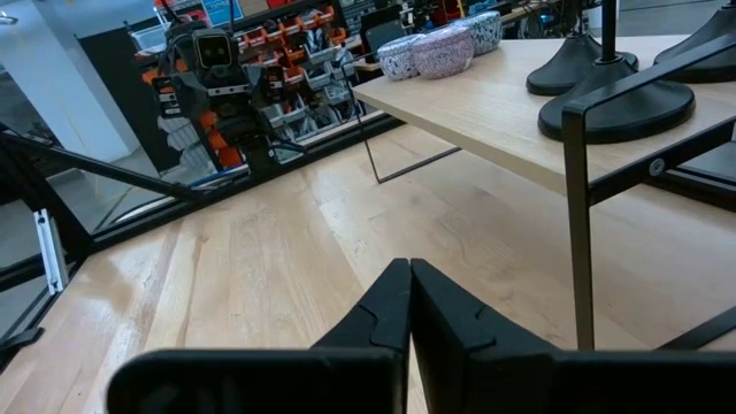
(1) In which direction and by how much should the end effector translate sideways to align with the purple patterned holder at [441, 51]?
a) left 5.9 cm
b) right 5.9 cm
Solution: b
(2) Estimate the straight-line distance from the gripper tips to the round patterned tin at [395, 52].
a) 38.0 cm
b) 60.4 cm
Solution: a
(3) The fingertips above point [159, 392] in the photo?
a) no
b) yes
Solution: b
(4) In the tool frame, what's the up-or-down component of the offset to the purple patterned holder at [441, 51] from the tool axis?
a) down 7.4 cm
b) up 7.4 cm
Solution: b
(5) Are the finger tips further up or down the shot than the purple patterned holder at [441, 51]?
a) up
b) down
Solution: b
